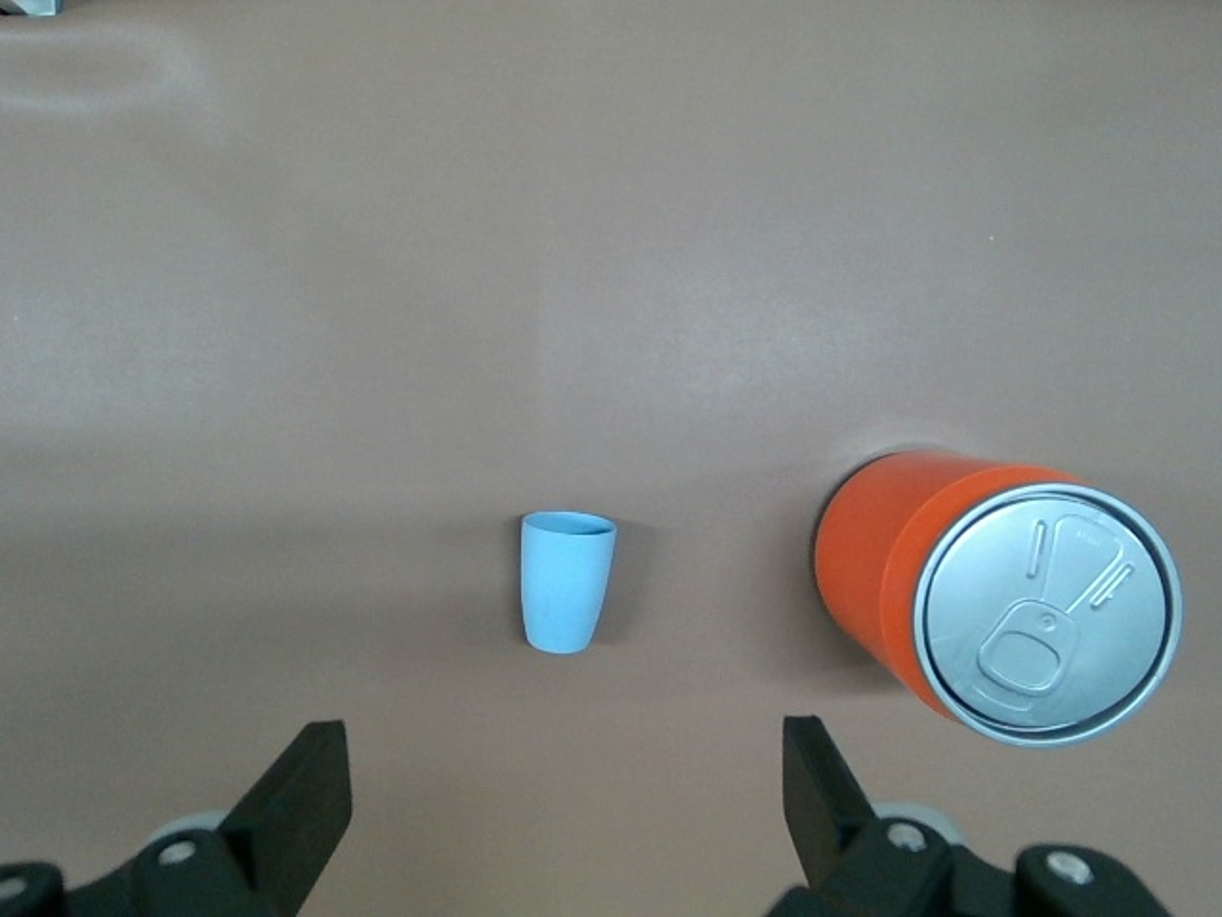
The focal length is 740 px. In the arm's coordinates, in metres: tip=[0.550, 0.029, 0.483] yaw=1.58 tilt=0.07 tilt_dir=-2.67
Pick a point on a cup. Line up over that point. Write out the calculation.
Cup: pixel (993, 595)
Going straight down, the gripper lands at: (616, 500)
Error right in the picture ≈ 0.234 m
Error up in the picture ≈ -0.040 m
Picture right, in the arm's axes = (cos(yaw), sin(yaw)) = (cos(1.58), sin(1.58)) = (-0.009, 1.000)
Picture up, in the arm's axes = (-sin(yaw), cos(yaw)) = (-1.000, -0.009)
Move = error right * picture right + error up * picture up = 0.234 * (-0.009, 1.000) + (-0.040) * (-1.000, -0.009) = (0.038, 0.234) m
Goal = tip + move = (0.550, 0.029) + (0.038, 0.234) = (0.588, 0.263) m
Length of the move = sqrt(0.038^2 + 0.234^2) = 0.237 m
Lined up already (within 0.02 m)? 0.237 >= 0.02, so no
